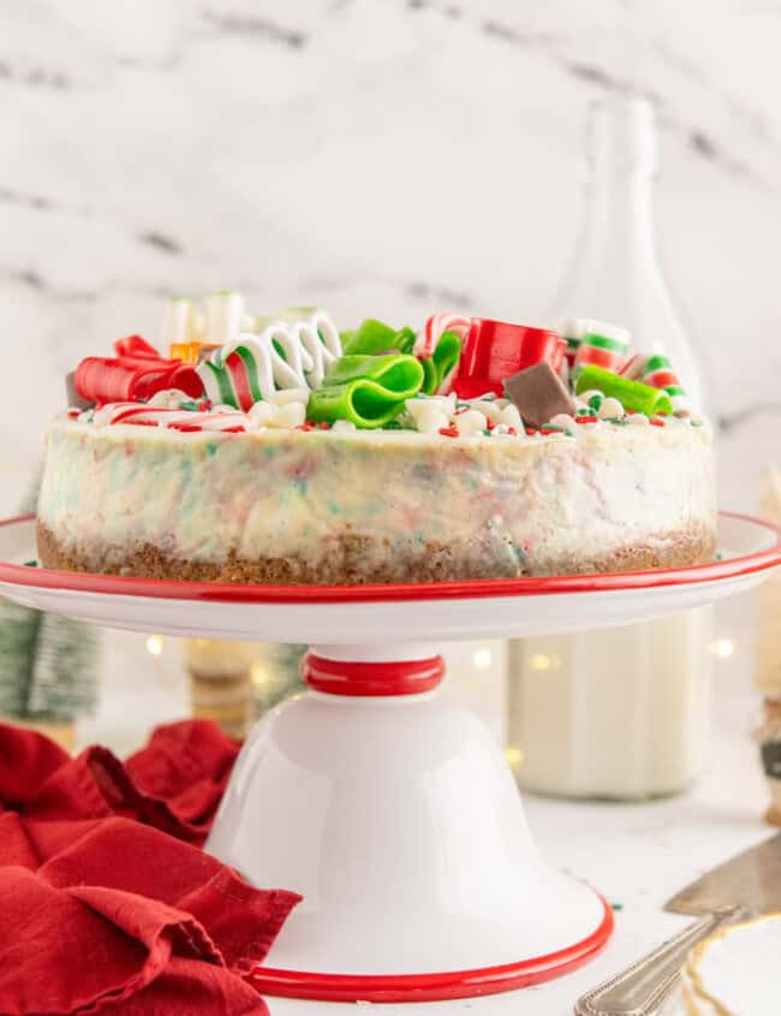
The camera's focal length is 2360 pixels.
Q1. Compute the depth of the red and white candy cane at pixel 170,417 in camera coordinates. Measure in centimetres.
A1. 75.5

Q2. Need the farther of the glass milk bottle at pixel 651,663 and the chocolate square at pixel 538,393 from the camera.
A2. glass milk bottle

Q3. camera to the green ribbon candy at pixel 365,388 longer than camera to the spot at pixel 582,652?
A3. No

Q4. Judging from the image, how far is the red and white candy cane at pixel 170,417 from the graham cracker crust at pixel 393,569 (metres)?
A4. 0.092

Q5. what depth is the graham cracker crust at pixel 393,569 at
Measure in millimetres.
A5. 723

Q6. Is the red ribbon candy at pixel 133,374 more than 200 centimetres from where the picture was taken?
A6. No

